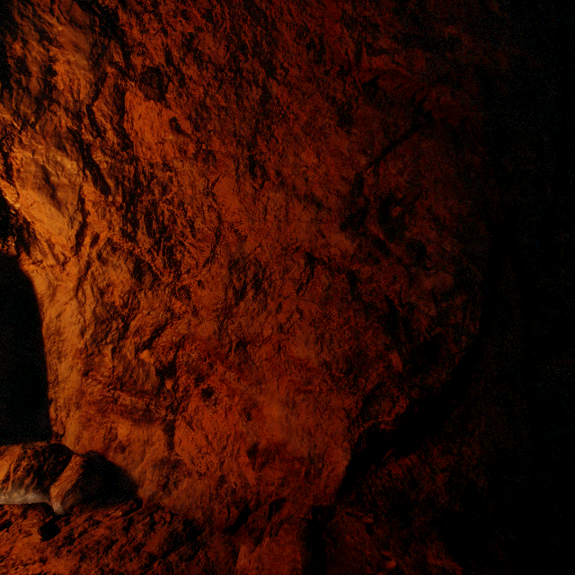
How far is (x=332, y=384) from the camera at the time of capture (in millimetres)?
1188

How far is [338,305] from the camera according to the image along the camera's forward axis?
1.31 m

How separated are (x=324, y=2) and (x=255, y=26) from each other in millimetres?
373

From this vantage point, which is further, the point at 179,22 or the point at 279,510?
the point at 179,22

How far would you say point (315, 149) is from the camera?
4.78 feet

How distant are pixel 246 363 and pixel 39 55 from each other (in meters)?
2.11

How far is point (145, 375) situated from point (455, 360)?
1545mm

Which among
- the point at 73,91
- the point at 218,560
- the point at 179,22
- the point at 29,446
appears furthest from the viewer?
the point at 29,446

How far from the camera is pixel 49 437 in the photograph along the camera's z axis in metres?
1.93

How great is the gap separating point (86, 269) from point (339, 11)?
2.00m

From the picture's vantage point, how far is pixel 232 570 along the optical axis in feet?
3.62

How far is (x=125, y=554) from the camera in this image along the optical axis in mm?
1171

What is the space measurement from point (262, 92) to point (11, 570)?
7.57 ft

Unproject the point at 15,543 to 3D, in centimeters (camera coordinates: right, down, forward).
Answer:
(-112, 106, 119)

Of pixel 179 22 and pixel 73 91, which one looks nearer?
pixel 179 22

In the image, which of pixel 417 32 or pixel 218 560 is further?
pixel 417 32

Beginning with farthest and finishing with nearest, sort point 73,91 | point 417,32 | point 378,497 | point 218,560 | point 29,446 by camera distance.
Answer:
point 29,446 > point 73,91 > point 417,32 > point 218,560 > point 378,497

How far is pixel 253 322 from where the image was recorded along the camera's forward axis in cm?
146

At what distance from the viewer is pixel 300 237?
4.74 feet

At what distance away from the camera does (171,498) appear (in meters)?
1.44

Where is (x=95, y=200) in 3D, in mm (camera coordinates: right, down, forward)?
(-1157, -523, 1734)

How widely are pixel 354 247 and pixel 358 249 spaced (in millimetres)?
19

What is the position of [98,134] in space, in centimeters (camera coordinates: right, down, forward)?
(-111, -90, 169)
